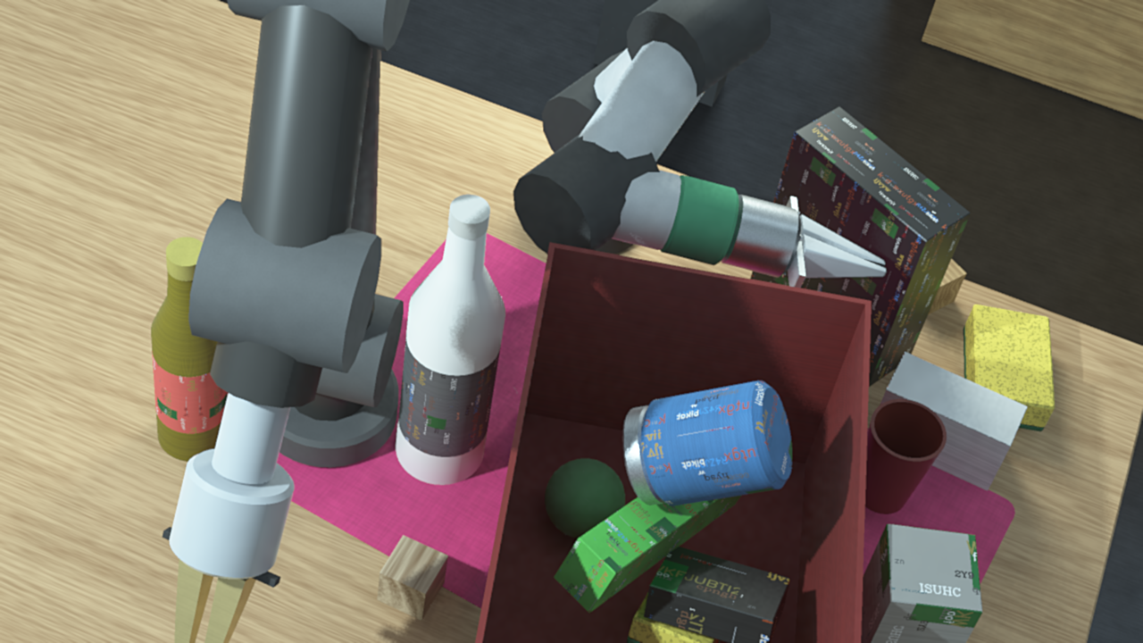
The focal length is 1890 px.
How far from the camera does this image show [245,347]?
1.20 meters

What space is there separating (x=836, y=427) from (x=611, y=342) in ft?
0.65

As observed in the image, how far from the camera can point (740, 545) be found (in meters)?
1.60

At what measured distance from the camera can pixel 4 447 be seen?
5.153 ft

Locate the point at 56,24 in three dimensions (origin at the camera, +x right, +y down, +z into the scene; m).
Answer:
(-0.520, -0.300, 1.906)

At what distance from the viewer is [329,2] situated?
45.43 inches

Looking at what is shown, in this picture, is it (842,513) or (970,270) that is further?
(970,270)

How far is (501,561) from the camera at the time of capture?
1.56 m

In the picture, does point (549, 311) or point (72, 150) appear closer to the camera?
point (549, 311)

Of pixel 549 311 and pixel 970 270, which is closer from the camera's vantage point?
pixel 549 311

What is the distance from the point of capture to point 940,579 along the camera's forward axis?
4.469 feet

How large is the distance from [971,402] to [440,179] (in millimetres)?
553

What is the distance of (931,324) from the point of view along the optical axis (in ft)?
5.89

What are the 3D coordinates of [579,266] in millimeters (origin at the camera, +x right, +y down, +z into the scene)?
(6, -44, 1508)

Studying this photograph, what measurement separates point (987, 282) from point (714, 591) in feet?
5.54

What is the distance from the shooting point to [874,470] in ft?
5.25

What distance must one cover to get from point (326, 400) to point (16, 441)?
0.863 feet
